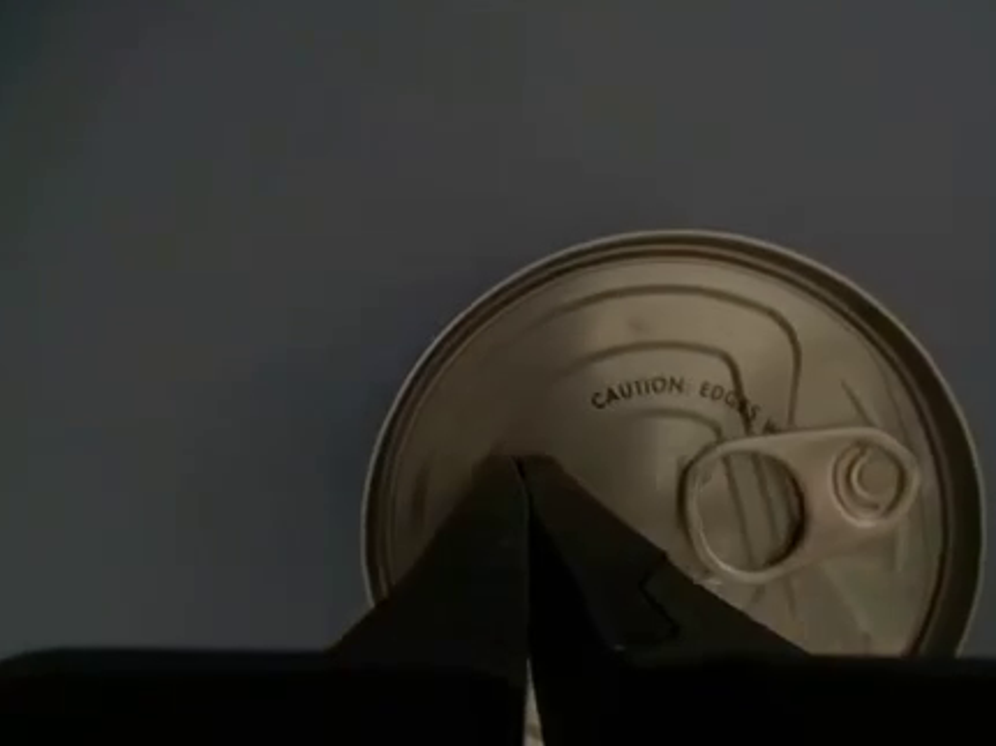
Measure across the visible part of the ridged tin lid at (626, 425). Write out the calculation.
Real size ≈ 9.4 cm
Edge pixels: (397, 397), (975, 469)
Size in pixels = √((975 − 397)² + (469 − 397)²) = 582 px
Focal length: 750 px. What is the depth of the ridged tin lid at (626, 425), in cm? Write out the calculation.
Depth = focal length × real size ÷ size in pixels = 750 × 9.4 ÷ 582 = 12.1 cm
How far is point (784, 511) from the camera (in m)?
0.119
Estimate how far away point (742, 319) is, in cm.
11.9
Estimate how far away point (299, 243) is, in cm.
13.1
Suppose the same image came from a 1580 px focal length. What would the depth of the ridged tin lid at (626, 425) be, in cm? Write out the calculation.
Depth = focal length × real size ÷ size in pixels = 1580 × 9.4 ÷ 582 = 25.5 cm
